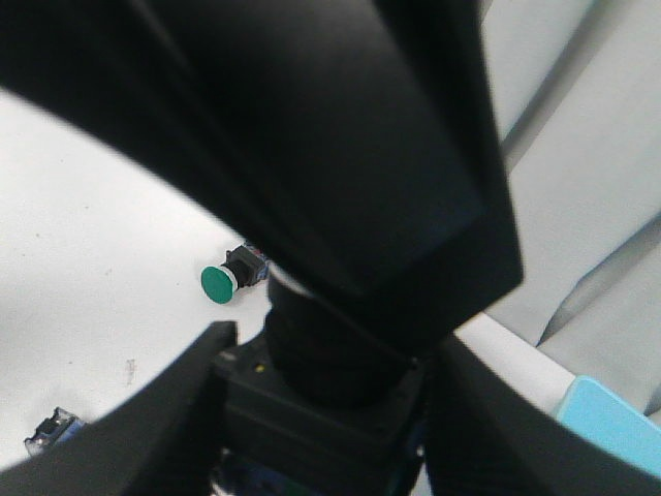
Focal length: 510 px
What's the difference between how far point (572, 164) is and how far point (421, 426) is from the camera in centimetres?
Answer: 34.7
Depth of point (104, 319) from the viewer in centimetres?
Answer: 45.5
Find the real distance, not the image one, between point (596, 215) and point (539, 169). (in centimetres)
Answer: 5.9
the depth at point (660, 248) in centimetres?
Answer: 42.2
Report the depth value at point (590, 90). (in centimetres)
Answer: 38.9
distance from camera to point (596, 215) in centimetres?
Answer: 43.0
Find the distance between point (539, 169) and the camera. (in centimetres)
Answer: 44.1
